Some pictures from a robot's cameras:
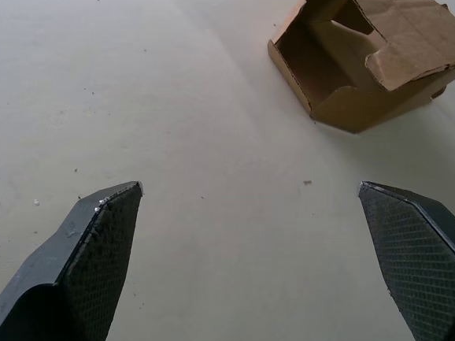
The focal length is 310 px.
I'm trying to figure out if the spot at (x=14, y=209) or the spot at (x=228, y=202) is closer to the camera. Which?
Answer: the spot at (x=14, y=209)
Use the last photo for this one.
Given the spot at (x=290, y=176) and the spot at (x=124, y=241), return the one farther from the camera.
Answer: the spot at (x=290, y=176)
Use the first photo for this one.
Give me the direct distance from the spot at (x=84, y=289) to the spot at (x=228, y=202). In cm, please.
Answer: 9.2 cm
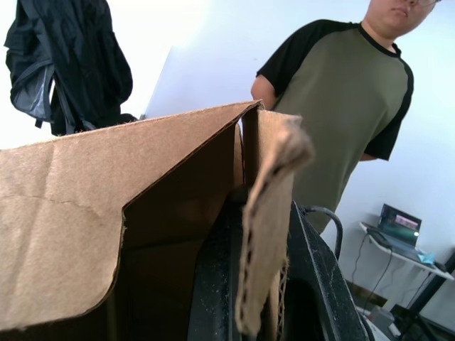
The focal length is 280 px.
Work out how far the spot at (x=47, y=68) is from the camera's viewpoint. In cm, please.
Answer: 85.8 cm
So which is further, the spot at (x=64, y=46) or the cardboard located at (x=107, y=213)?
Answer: the spot at (x=64, y=46)
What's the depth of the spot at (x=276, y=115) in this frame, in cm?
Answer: 6.0 cm
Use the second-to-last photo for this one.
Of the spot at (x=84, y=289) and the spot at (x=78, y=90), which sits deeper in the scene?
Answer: the spot at (x=78, y=90)
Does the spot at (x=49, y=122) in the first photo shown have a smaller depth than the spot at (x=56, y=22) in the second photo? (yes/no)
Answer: yes
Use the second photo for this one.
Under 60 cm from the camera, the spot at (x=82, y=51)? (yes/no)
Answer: no
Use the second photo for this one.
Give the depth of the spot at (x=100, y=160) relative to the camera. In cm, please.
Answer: 6.2 cm
